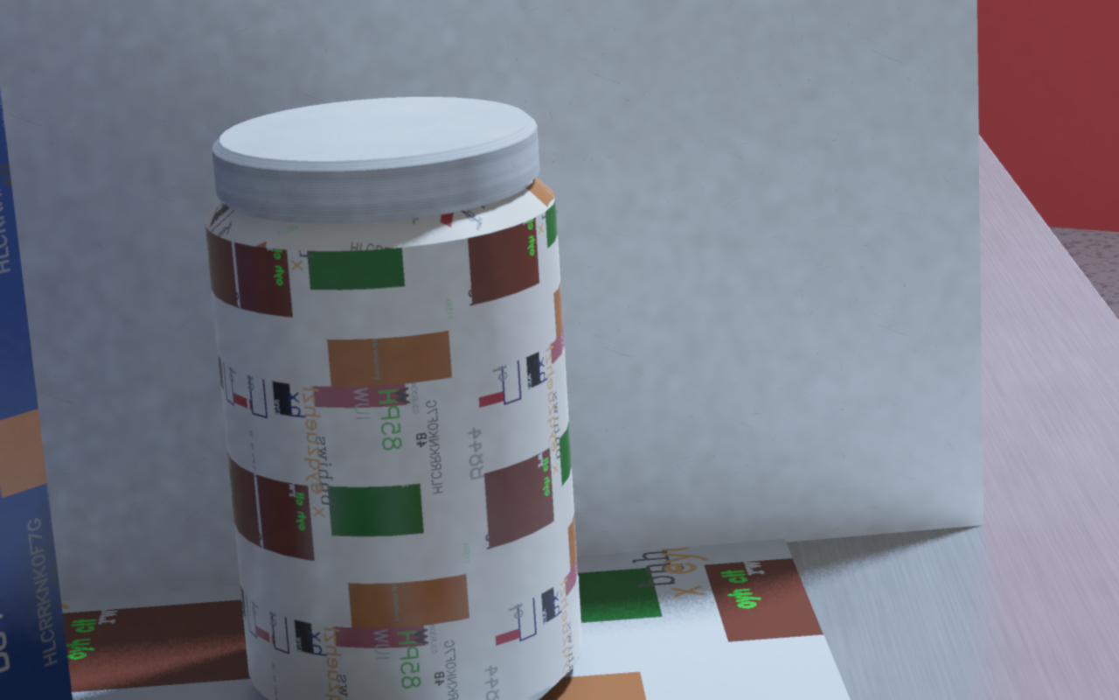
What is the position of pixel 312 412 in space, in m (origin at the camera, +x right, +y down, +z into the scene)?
(-0.058, 0.015, 0.616)

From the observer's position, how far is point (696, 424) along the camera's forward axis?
2.449 feet

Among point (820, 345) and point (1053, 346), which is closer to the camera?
point (820, 345)

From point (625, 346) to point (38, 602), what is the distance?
0.191 m

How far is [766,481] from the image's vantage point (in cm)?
75.3

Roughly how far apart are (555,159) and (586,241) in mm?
25

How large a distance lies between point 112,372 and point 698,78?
181 mm

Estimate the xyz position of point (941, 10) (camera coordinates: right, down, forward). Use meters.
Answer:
(0.105, -0.093, 0.720)

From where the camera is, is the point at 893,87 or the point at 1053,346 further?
the point at 1053,346

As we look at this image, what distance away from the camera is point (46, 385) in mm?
726

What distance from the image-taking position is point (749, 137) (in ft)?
2.378

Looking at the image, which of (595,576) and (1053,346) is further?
(1053,346)

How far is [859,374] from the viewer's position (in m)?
0.747

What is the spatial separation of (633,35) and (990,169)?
1.722ft

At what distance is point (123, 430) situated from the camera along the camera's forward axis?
0.732m

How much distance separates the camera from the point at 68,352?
0.724 m

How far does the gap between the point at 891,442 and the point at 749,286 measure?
63 millimetres

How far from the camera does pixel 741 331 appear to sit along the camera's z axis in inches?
29.13

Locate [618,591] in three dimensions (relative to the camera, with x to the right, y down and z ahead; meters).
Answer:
(0.016, 0.067, 0.726)

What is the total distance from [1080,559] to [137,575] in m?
0.266

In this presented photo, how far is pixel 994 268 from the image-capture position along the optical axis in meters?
1.039
